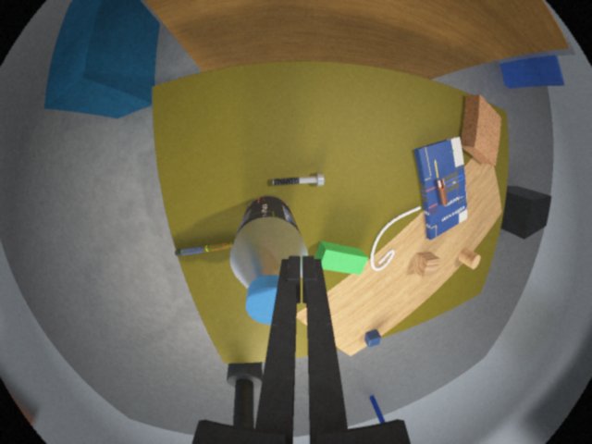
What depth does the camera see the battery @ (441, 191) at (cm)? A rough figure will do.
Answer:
29cm
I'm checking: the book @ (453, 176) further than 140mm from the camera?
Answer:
yes
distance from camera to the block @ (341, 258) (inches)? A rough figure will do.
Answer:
12in
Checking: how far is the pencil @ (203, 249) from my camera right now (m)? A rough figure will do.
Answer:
0.29m
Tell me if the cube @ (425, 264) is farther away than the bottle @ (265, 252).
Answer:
yes
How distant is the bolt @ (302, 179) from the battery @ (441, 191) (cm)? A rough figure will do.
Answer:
24cm
